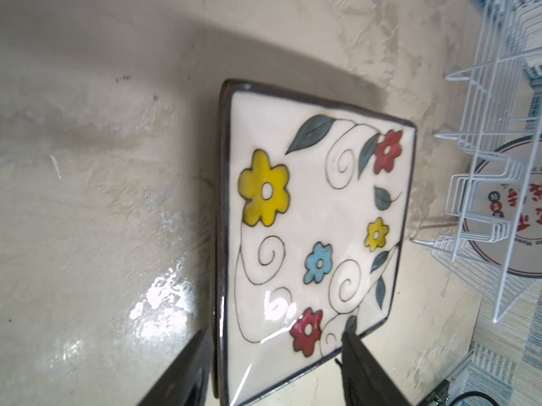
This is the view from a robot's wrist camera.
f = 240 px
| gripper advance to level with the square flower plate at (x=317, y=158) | 0.112 m |
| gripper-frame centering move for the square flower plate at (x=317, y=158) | right by 0.028 m, then up by 0.039 m |
